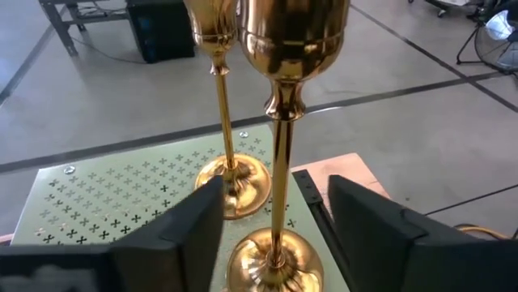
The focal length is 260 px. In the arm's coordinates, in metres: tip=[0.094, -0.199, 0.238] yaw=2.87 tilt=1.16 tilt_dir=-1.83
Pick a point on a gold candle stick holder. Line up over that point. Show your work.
Gold candle stick holder: pixel (244, 171)
Spot straight below the gripper: (279, 268)
Error right in the picture ≈ -0.026 m
Error up in the picture ≈ 0.083 m
Picture right, in the arm's axes = (cos(yaw), sin(yaw)) = (cos(2.87), sin(2.87)) = (-0.963, 0.268)
Picture up, in the arm's axes = (-sin(yaw), cos(yaw)) = (-0.268, -0.963)
Move = error right × picture right + error up × picture up = -0.026 × (-0.963, 0.268) + 0.083 × (-0.268, -0.963) = (0.003, -0.087) m
New position = tip + move = (0.094, -0.199) + (0.003, -0.087) = (0.097, -0.286) m
Length of the move = √(0.003² + (-0.087)²) = 0.087 m
Already lined up (within 0.02 m)? 0.087 ≥ 0.02, so no
